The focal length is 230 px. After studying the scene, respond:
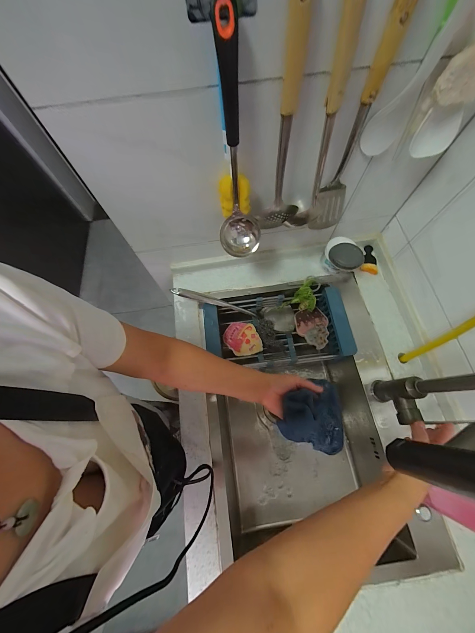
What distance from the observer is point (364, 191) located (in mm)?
514

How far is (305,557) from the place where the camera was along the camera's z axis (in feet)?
0.807

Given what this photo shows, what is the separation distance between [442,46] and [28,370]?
580 millimetres

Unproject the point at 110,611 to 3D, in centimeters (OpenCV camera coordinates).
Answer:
(-9.3, 21.7, 17.1)

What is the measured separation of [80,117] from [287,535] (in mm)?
585

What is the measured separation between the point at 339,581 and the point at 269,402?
0.228m

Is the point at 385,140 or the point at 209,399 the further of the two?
the point at 209,399

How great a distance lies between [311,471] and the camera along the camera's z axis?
657mm

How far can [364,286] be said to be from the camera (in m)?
0.650

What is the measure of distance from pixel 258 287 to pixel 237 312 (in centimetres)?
10.5

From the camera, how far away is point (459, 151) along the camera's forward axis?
0.427 meters

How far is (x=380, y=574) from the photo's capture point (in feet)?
1.445

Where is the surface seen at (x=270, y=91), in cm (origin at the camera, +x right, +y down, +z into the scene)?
(4.5, -31.4, 32.5)

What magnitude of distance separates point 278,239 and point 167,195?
0.301 metres

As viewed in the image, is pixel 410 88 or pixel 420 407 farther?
pixel 420 407

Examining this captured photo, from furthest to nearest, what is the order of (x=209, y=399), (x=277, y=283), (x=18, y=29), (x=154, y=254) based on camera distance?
(x=209, y=399), (x=277, y=283), (x=154, y=254), (x=18, y=29)

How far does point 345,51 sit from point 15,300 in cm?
44.2

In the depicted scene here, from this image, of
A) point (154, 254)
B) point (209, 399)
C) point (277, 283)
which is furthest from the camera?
point (209, 399)

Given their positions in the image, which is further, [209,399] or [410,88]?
[209,399]

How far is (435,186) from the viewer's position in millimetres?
481

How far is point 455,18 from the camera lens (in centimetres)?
26.9

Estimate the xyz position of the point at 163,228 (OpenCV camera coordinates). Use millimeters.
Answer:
(-173, -206, 543)

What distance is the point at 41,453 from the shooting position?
0.618 ft
